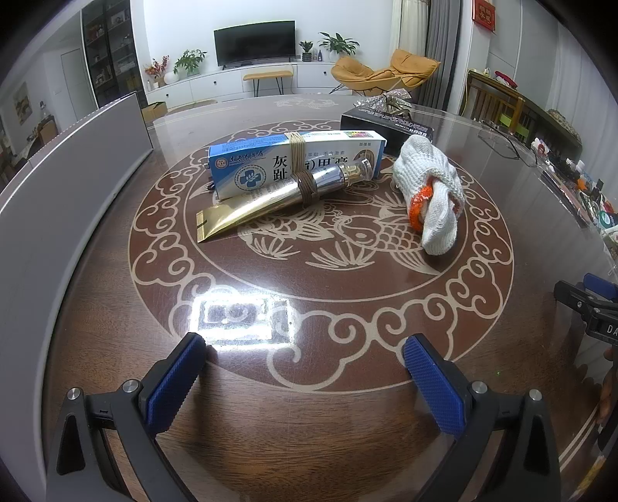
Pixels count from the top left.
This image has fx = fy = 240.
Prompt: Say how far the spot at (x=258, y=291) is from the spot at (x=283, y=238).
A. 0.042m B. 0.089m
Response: A. 0.042m

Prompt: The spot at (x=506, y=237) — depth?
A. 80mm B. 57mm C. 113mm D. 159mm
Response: D. 159mm

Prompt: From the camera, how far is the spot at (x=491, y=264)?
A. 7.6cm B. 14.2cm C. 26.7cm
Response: B. 14.2cm

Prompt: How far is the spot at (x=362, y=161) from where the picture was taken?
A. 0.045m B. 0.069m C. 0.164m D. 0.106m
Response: C. 0.164m

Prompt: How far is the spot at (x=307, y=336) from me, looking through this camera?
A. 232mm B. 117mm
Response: B. 117mm

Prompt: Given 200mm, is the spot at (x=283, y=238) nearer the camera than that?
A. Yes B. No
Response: A. Yes

